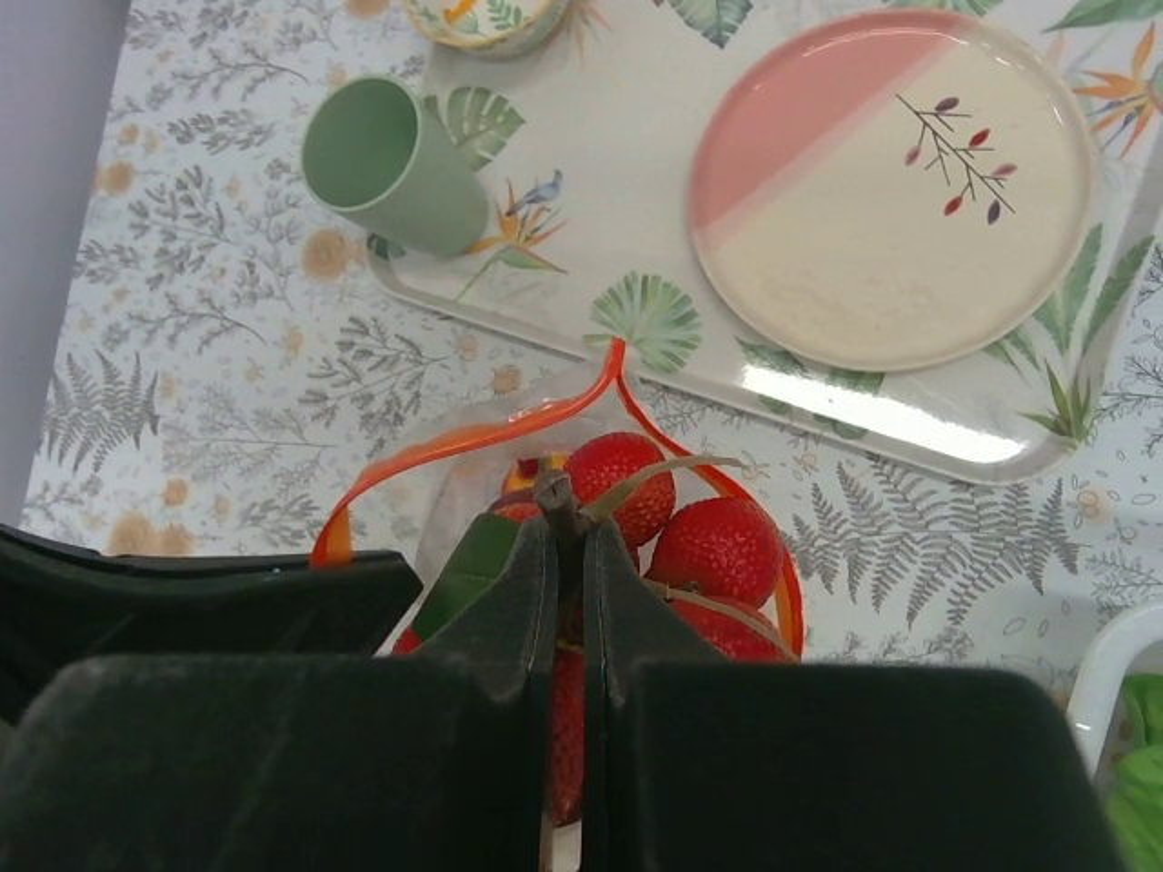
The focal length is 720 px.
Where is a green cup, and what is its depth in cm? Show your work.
Location: (377, 144)
Edges: (323, 104), (466, 247)
Size in pixels = √((466 - 323)² + (247 - 104)²) = 202 px
Actual size ≈ 11.6 cm
Distance = focal length · actual size / size in pixels = 720 · 11.6 / 202 = 41.3 cm
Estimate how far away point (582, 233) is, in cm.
45.2
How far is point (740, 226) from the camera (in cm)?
41.3
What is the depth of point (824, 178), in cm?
40.4
